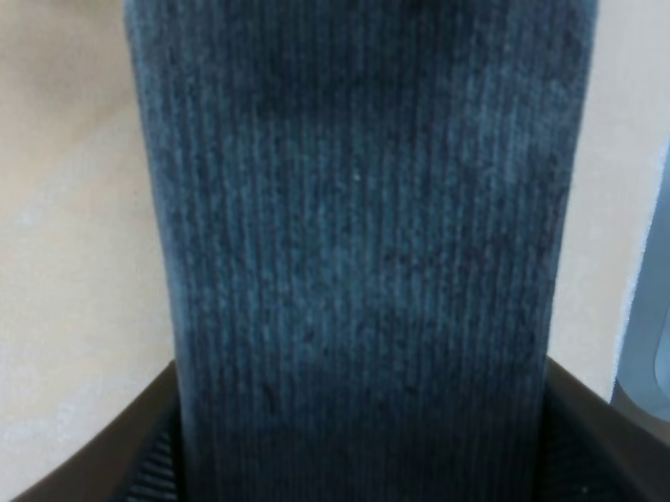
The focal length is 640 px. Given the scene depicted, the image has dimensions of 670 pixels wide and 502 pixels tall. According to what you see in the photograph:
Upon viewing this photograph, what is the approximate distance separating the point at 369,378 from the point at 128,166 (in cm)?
27.5

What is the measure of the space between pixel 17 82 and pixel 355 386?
311mm

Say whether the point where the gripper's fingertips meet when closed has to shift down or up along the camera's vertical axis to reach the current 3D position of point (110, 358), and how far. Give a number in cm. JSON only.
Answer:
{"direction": "down", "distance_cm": 3.1}

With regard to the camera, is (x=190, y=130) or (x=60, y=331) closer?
(x=190, y=130)

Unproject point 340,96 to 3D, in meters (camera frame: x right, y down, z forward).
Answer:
(0.000, -0.020, 0.083)

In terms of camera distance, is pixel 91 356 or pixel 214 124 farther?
pixel 91 356

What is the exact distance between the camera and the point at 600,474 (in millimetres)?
74

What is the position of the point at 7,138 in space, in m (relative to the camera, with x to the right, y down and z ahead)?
(-0.174, -0.060, 0.340)

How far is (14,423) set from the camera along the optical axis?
1.215 feet

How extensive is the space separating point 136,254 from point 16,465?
0.491ft

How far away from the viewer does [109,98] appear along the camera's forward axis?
0.331 meters

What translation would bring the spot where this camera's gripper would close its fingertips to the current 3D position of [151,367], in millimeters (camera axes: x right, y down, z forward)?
(-108, 36, 237)

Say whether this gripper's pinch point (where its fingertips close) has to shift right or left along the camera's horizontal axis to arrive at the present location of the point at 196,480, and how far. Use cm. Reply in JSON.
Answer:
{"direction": "left", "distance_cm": 2.1}

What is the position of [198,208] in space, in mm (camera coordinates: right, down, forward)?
(-19, -6, 87)

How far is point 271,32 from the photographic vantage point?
3.20 inches

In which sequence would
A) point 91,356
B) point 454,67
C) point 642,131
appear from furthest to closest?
point 91,356
point 642,131
point 454,67

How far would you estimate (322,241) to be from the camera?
89mm

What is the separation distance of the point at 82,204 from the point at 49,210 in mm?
19

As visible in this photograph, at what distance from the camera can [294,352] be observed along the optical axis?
0.309ft

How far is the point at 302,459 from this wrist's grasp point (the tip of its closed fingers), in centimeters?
2.4

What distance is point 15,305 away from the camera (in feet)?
1.171

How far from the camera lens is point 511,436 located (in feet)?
0.283

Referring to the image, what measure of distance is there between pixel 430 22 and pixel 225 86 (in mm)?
27

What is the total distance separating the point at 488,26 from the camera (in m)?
0.082

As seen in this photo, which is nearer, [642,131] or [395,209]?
[395,209]

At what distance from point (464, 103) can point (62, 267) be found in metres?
0.315

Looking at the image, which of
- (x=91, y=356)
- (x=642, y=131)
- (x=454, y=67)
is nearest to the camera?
(x=454, y=67)
